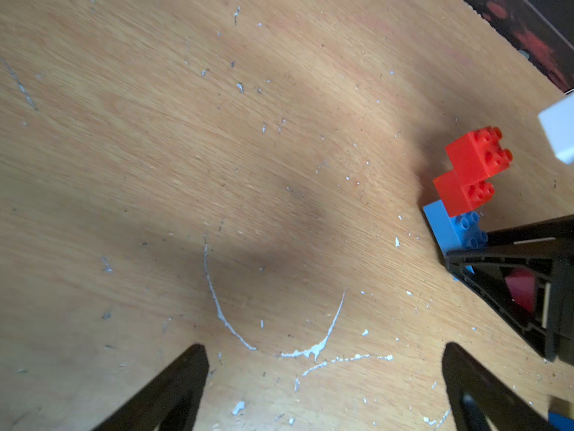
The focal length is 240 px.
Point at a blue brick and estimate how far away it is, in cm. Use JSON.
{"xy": [458, 234], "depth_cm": 19.1}
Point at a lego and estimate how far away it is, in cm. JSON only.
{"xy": [479, 159], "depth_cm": 16.1}
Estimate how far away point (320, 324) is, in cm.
16.3
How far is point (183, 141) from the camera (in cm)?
15.6
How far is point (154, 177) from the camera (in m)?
0.146
